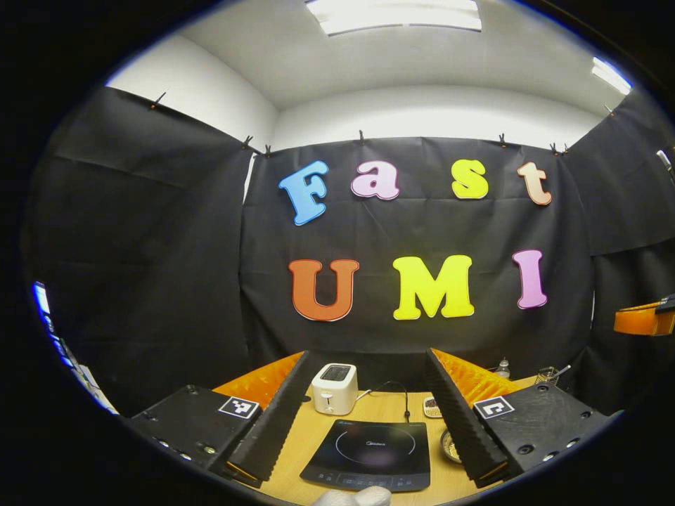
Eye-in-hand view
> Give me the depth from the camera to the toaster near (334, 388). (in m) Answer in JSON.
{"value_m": 0.56}
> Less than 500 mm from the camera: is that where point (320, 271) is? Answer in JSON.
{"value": false}
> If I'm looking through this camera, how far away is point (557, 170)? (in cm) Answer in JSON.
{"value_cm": 70}
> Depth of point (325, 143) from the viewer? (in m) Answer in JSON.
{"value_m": 1.05}
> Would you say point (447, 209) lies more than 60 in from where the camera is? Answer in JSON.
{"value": false}
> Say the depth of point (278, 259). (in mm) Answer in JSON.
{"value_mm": 996}
